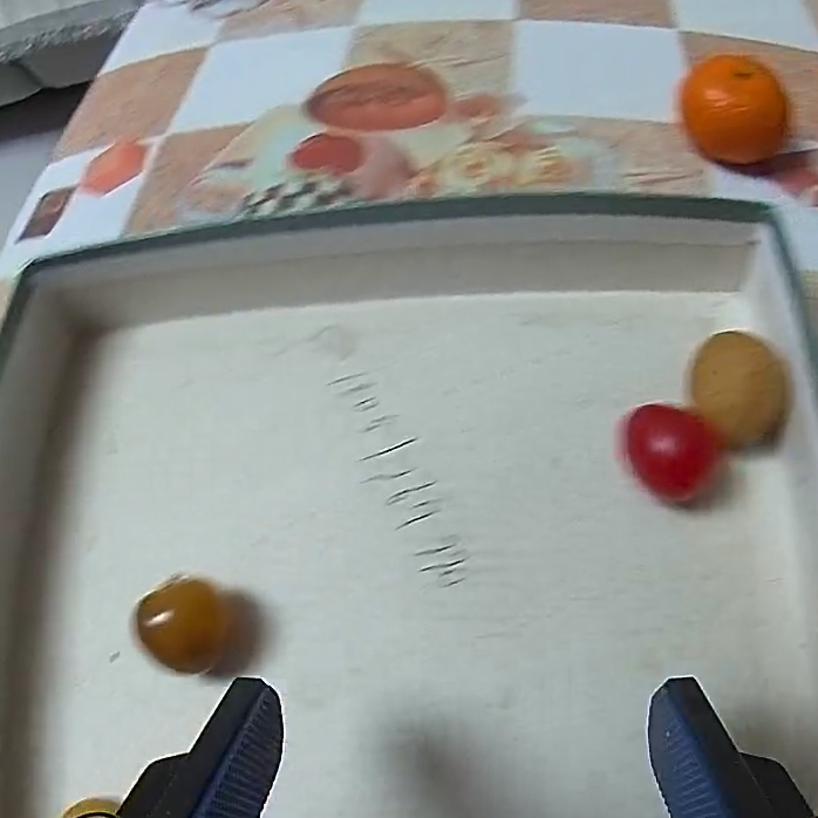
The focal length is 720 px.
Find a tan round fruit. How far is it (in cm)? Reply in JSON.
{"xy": [740, 389], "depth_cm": 15.7}
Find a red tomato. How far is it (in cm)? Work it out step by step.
Location: (672, 454)
Endpoints: (631, 410), (706, 489)
Span in the image = sqrt((706 - 631)^2 + (489 - 410)^2) = 109 px
Actual span ≈ 2.5 cm
Depth = focal length * actual span / span in the image = 720 * 2.5 / 109 = 16.5 cm
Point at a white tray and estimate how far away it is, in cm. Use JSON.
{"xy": [792, 266], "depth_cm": 15.7}
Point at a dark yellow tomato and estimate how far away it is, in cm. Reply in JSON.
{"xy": [183, 626], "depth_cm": 14.7}
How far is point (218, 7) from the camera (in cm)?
27.3
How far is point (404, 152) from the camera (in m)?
0.22
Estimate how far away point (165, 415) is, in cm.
18.9
